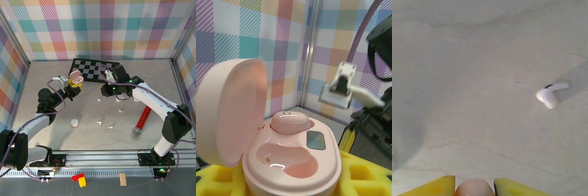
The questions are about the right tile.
Question: If you measured straight from the point at column 448, row 192 to the table seen at column 463, row 16 with a ruler, what would you get? I need it in mm.
Answer: A string stretched from the point at column 448, row 192 to the table seen at column 463, row 16 would measure 271 mm.

Question: camera to the table seen at column 463, row 16 distance pls
I need it in mm.
Answer: Relative to the camera, the table seen at column 463, row 16 sits at a depth of 313 mm.

Question: I want to know how far the point at column 556, row 53 is from the camera. I need it in mm.
Answer: Seen from the camera, the point at column 556, row 53 lies at a depth of 269 mm.

Question: Not the pixel distance, the real one: how far is the point at column 538, row 186 from the point at column 521, row 49? I need it in mm.
Answer: Measured point to point, the point at column 538, row 186 and the point at column 521, row 49 are 144 mm apart.

